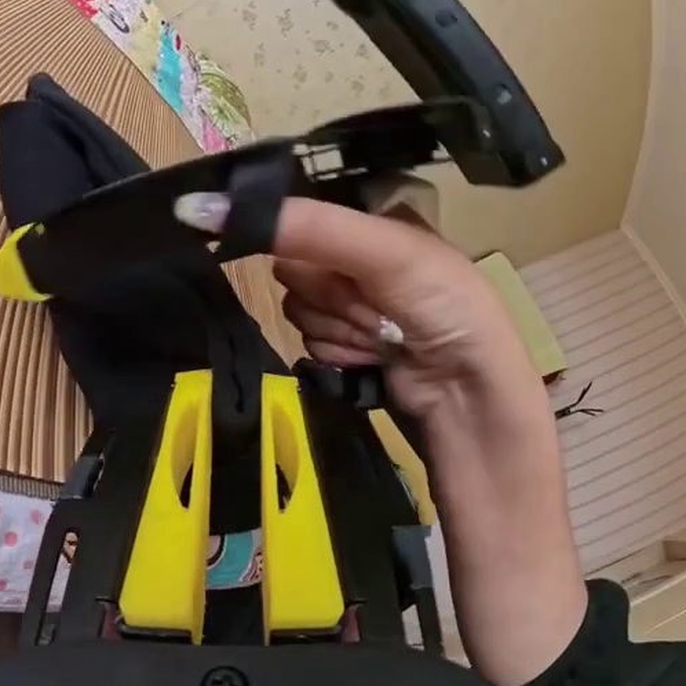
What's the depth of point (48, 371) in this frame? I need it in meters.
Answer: 0.230m
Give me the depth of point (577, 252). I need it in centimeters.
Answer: 314.9cm
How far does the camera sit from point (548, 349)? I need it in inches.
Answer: 102.9in
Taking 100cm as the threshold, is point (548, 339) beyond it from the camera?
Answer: yep
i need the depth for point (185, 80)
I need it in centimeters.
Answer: 108.3cm
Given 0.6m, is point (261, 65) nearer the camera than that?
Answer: nope
